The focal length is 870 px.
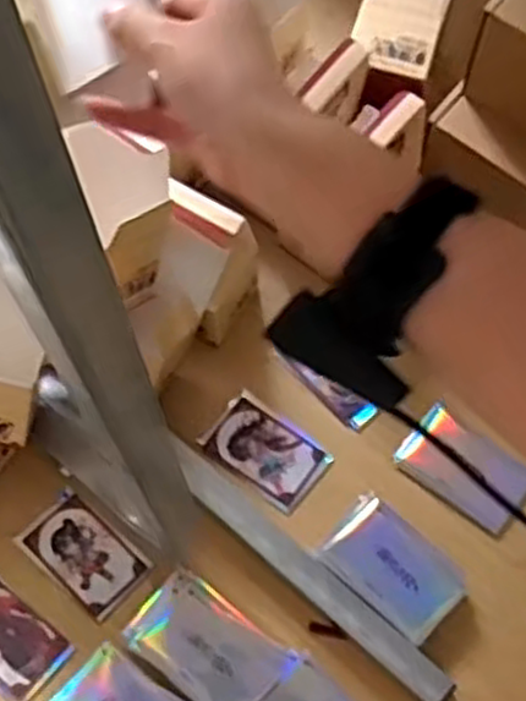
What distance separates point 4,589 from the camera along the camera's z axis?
2.101 feet

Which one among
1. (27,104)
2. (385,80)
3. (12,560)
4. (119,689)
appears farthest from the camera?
(385,80)

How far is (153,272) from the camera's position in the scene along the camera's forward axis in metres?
0.631

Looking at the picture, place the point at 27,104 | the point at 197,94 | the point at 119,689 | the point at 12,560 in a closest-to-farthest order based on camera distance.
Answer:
1. the point at 27,104
2. the point at 197,94
3. the point at 119,689
4. the point at 12,560

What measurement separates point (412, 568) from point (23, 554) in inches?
11.58

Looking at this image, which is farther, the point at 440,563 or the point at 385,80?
the point at 385,80

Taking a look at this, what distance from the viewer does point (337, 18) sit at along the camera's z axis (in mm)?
856

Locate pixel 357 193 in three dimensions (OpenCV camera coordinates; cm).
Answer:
(4.1, -6.5, 38.3)

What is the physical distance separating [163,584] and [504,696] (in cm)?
26.6

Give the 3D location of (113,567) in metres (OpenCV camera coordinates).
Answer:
(-0.114, 0.164, 0.647)

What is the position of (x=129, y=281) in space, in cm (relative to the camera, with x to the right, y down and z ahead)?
(-9.2, -4.5, 61.3)

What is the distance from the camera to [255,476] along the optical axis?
67.5 cm

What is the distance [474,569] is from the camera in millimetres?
636

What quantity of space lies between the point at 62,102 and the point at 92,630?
0.373m

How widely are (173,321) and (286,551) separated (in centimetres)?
18.7

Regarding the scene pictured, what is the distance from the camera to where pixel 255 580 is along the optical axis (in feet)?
2.081

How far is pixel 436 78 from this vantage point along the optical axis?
2.775 ft

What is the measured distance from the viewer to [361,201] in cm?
38.3

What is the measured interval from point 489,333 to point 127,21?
8.89 inches

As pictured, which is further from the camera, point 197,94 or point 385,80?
point 385,80

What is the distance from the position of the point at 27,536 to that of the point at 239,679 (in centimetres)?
19.6

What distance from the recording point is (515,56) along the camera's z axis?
662mm

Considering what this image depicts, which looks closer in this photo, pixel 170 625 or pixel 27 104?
pixel 27 104
